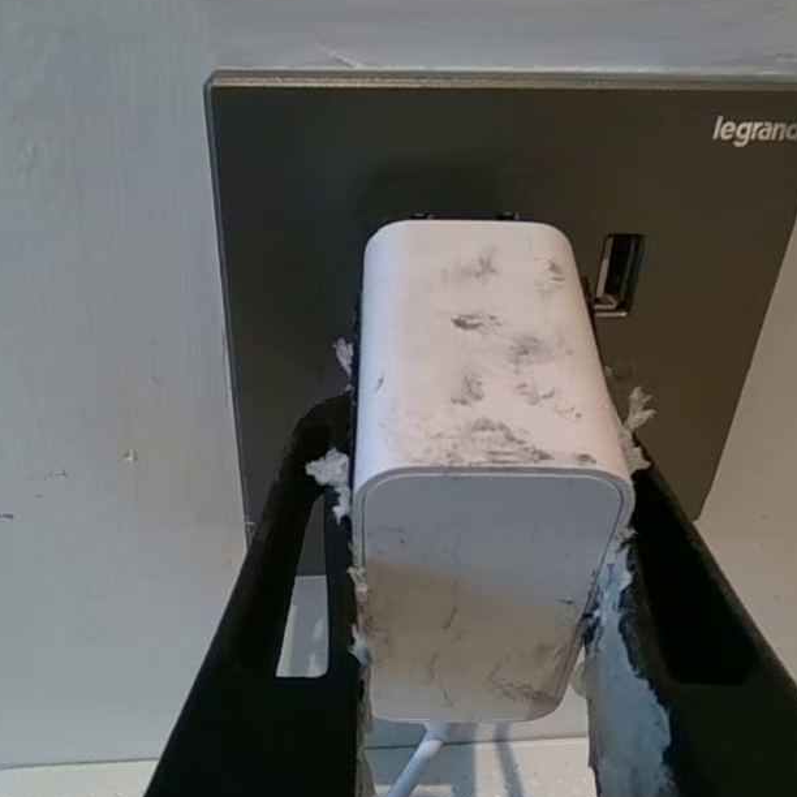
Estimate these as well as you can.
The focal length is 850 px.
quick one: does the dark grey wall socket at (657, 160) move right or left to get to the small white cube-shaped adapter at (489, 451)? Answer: Left.
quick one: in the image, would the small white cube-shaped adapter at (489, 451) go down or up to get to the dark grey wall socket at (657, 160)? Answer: Up.
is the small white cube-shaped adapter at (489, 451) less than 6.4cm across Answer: Yes.
